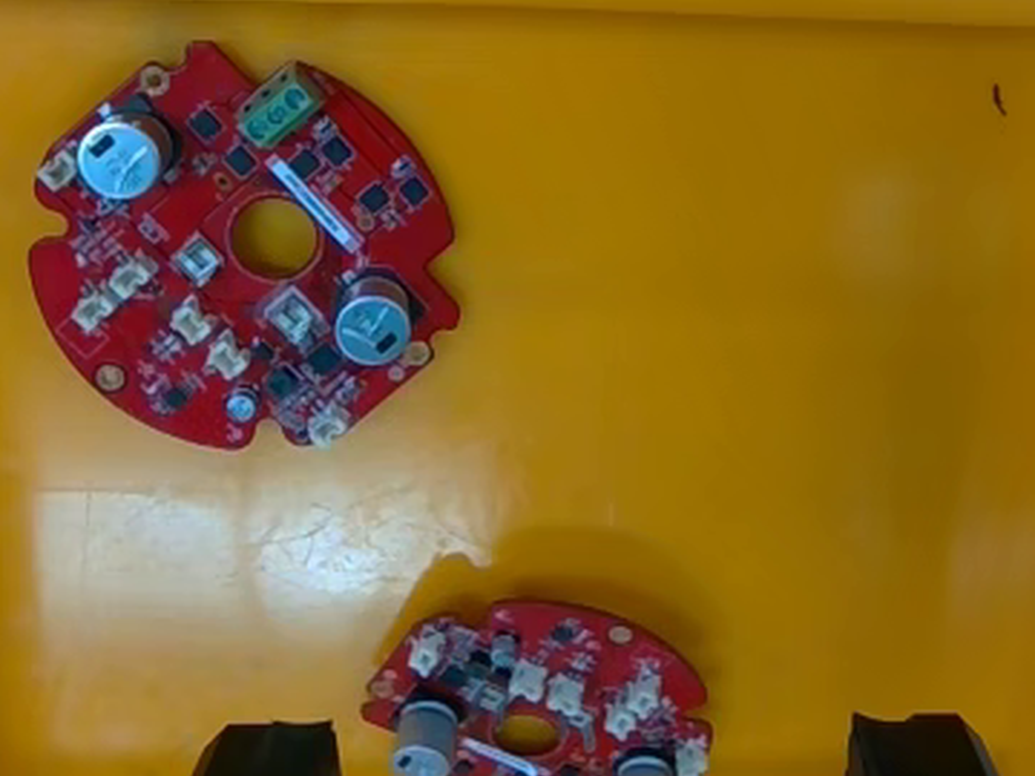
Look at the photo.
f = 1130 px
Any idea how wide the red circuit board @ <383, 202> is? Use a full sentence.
The real-world width of the red circuit board @ <383, 202> is close to 92 millimeters.

